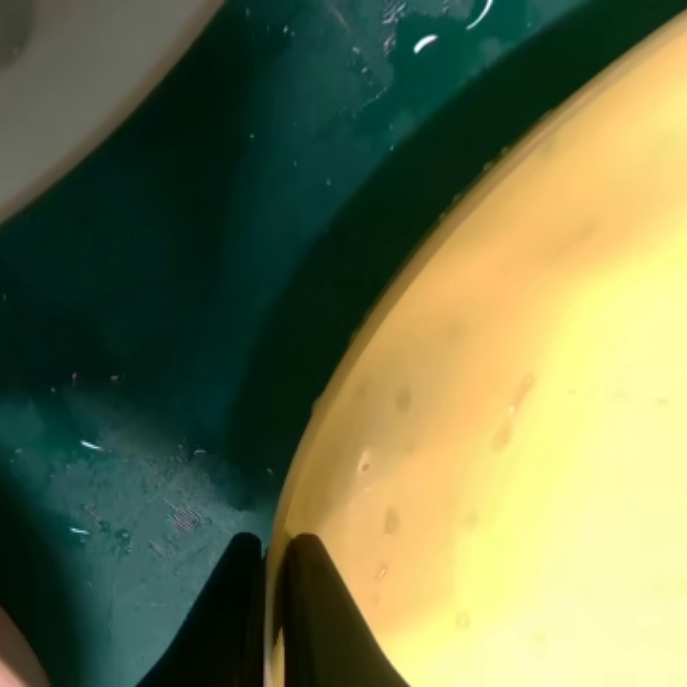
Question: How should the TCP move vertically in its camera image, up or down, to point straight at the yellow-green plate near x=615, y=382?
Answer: up

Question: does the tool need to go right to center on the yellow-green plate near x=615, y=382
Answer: yes

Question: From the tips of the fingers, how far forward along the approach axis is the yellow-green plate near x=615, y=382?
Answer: 18 millimeters

